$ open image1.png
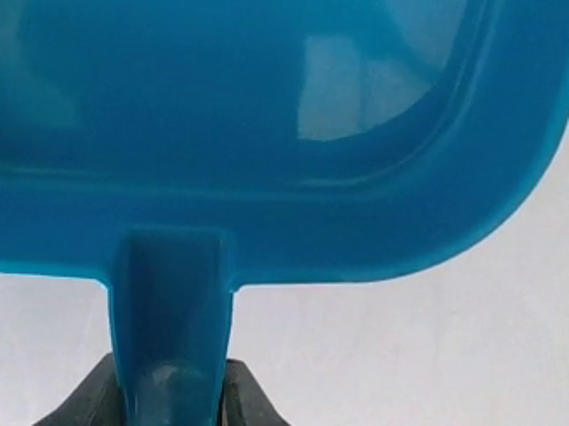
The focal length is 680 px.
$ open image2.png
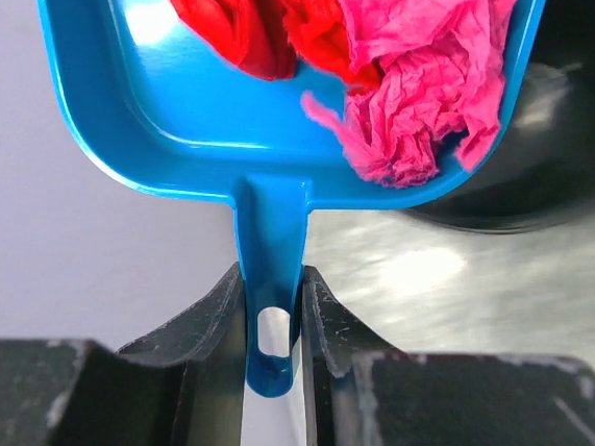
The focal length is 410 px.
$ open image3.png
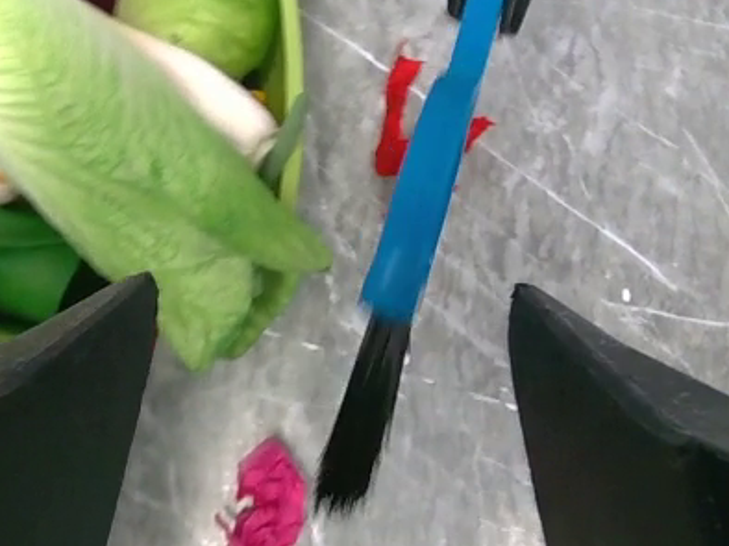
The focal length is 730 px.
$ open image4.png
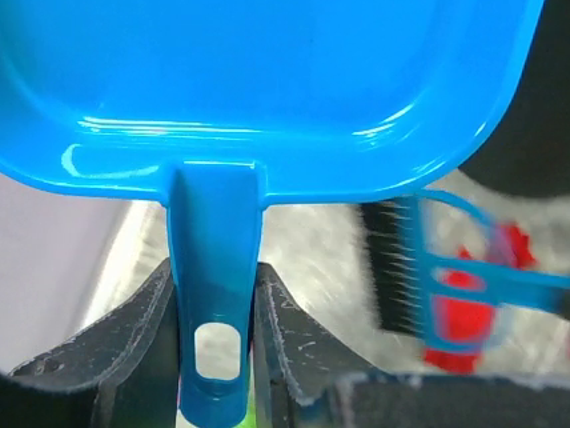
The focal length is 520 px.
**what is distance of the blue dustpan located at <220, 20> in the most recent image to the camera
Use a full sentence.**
Along the camera's viewing axis, the blue dustpan located at <220, 20> in the most recent image is 10.9 cm out.

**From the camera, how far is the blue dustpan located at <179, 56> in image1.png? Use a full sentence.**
The depth of the blue dustpan located at <179, 56> in image1.png is 11.2 cm.

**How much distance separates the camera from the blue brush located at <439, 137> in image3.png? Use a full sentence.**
The distance from the camera to the blue brush located at <439, 137> in image3.png is 14.1 cm.

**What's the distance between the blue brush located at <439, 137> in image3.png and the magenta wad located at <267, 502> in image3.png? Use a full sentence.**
Between the blue brush located at <439, 137> in image3.png and the magenta wad located at <267, 502> in image3.png, the distance is 31.0 cm.

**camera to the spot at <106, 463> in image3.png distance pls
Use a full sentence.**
The spot at <106, 463> in image3.png sits 12.6 cm from the camera.

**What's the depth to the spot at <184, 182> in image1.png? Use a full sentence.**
Looking through the camera, the spot at <184, 182> in image1.png is about 11.7 cm away.

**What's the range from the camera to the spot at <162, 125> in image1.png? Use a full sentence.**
The camera depth at the spot at <162, 125> in image1.png is 11.4 cm.

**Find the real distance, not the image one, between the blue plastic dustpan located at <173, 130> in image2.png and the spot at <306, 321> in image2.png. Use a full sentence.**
From the blue plastic dustpan located at <173, 130> in image2.png to the spot at <306, 321> in image2.png it is 7.6 cm.

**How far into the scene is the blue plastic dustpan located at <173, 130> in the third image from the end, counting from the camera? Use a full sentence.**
From the lens, the blue plastic dustpan located at <173, 130> in the third image from the end is about 12.9 cm away.

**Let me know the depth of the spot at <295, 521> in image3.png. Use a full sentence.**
Seen from the camera, the spot at <295, 521> in image3.png lies at a depth of 39.9 cm.

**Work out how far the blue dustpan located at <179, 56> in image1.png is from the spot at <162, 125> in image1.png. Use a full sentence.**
The blue dustpan located at <179, 56> in image1.png and the spot at <162, 125> in image1.png sit about 1.2 cm from each other.

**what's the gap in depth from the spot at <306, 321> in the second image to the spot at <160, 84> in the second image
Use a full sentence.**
The depth of the spot at <160, 84> in the second image exceeds that of the spot at <306, 321> in the second image by 3.2 cm.

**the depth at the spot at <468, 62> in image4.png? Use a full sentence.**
The camera is separated from the spot at <468, 62> in image4.png by 11.2 cm.

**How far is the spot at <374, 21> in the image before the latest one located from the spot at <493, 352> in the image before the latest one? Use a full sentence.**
Measured point to point, the spot at <374, 21> in the image before the latest one and the spot at <493, 352> in the image before the latest one are 23.0 cm apart.

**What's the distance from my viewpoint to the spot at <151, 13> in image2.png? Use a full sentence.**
In camera coordinates, the spot at <151, 13> in image2.png has a depth of 11.8 cm.

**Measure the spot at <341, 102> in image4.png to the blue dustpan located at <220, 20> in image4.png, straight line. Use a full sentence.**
The blue dustpan located at <220, 20> in image4.png lies at a distance from the spot at <341, 102> in image4.png of about 3.3 cm.

